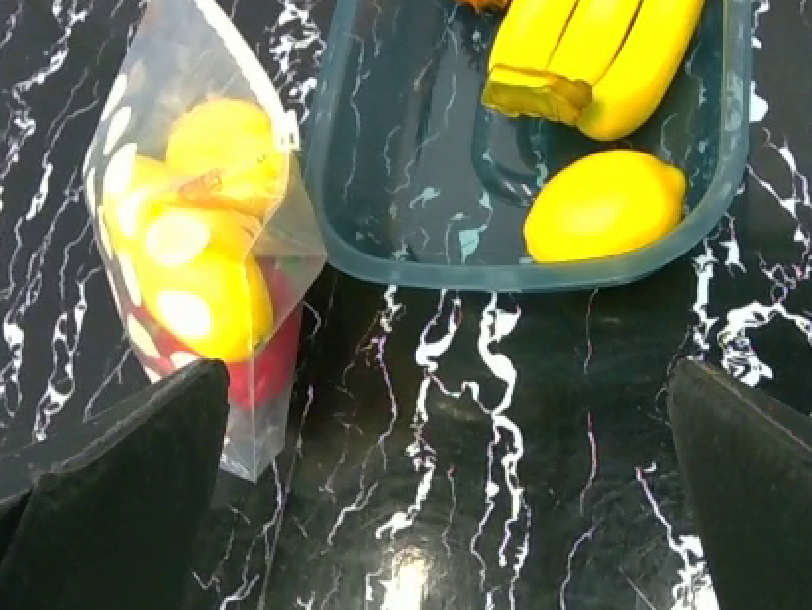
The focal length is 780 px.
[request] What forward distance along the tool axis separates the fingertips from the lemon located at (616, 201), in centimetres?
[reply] 21.0
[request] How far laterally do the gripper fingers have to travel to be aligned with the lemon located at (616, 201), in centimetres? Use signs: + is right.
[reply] 8.6
